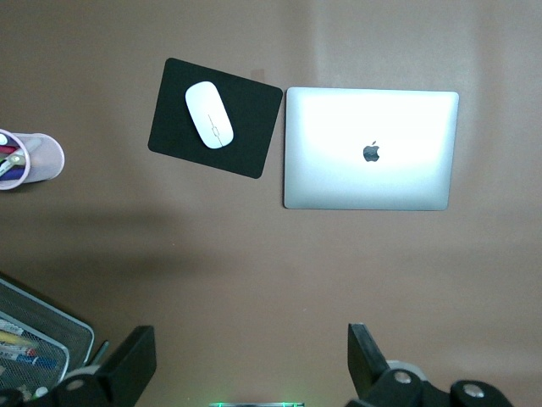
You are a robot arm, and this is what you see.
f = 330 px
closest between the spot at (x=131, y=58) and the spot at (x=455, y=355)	spot at (x=131, y=58)
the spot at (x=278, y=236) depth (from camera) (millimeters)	615
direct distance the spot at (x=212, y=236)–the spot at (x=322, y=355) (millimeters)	327
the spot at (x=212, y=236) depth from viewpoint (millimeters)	613
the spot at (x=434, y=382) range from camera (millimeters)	675
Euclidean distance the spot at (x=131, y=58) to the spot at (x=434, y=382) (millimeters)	854
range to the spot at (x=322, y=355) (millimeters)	660
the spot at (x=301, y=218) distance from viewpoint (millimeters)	610
